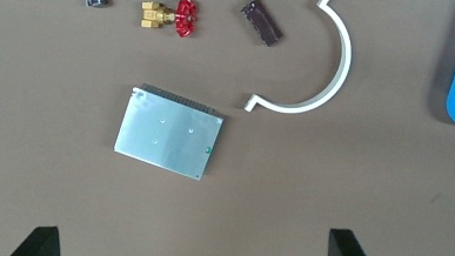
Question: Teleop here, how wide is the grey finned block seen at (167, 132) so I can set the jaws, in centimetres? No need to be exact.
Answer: roughly 13 centimetres

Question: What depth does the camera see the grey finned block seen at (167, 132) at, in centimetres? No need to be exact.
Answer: Roughly 63 centimetres from the viewpoint.

